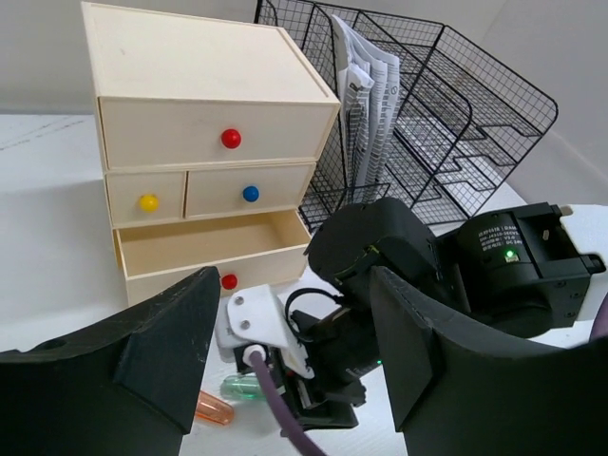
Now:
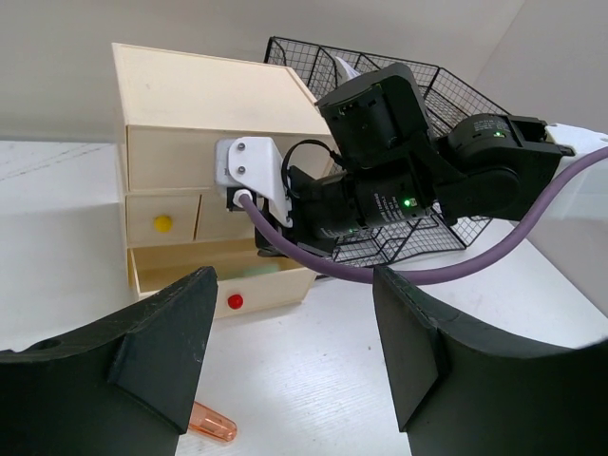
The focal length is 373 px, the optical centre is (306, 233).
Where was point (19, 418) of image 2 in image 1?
on the gripper
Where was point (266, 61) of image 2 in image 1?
[256, 21]
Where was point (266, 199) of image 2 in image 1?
moved
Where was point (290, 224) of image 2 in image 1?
moved
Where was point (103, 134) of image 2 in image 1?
[85, 105]
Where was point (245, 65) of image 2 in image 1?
[232, 25]
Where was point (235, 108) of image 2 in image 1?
[220, 75]
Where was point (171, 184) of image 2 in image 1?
[154, 161]
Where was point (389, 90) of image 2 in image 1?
moved
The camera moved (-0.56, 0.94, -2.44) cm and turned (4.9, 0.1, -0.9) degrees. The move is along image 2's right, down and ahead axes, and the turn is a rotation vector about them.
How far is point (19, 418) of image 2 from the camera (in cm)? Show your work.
Match in image 1: it moves with the camera, so can't triangulate
Depth by eye ≈ 5.3 cm
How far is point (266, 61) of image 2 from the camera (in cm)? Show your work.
Match in image 1: (256, 21)
Lens distortion: small
Corrected for the turn = (256, 21) rotated by (-4.9, -0.1, 0.9) degrees = (260, 61)
Parallax in x = 260 − 266 = -6 px, too small to triangulate
Depth by eye ≈ 60.2 cm
